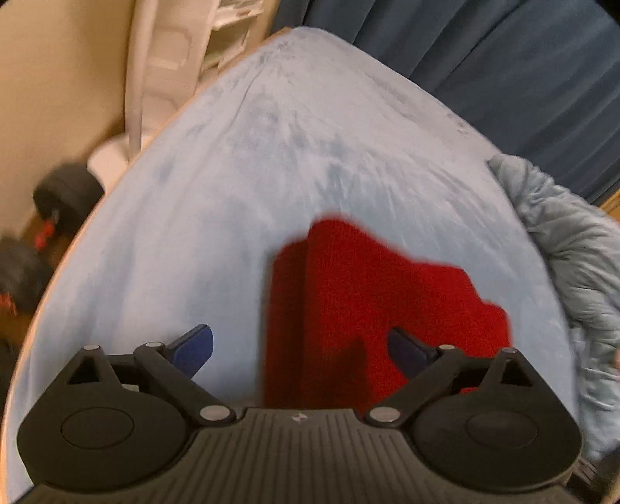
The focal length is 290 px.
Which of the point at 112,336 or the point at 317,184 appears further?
the point at 317,184

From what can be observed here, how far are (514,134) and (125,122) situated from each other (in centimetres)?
161.0

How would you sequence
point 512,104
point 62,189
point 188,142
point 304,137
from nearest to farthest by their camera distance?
point 188,142
point 304,137
point 62,189
point 512,104

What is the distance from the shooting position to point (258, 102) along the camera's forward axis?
405 mm

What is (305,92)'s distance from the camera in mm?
493

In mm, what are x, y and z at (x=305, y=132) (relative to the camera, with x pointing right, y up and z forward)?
(5, 195, 409)

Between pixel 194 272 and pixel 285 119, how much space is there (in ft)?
0.958

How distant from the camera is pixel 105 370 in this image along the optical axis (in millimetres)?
71

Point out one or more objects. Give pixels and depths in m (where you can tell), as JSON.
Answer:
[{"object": "crumpled grey-blue blanket", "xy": [574, 252]}, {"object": "small red knitted garment", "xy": [372, 295]}, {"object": "pale blue fleece sheet", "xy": [248, 186], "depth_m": 0.304}]

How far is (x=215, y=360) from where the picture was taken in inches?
7.93

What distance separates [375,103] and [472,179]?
0.325m

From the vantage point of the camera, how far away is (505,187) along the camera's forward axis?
791 mm

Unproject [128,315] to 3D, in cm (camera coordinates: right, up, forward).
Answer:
(-13.2, -4.1, 19.0)

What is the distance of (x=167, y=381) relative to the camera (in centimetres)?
7.2

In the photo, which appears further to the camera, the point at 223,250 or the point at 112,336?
the point at 223,250

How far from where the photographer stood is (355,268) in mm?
199

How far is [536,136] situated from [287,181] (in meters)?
1.374

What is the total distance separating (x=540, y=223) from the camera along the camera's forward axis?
670 mm
